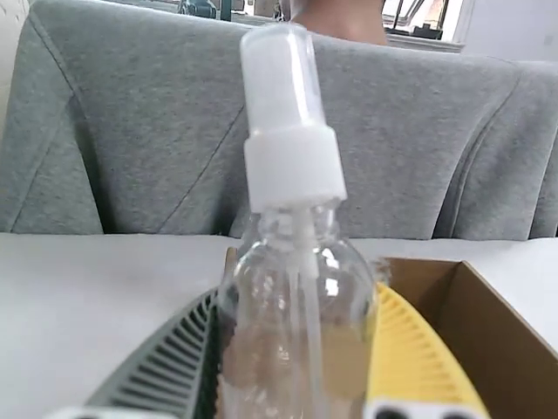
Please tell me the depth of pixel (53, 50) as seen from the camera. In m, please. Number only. 0.287
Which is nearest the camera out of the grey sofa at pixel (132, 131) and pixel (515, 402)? pixel (515, 402)
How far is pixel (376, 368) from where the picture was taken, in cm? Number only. 8.6
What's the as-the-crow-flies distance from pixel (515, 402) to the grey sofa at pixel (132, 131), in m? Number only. 0.311
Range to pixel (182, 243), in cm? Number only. 35.3
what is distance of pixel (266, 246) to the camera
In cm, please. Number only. 10.0
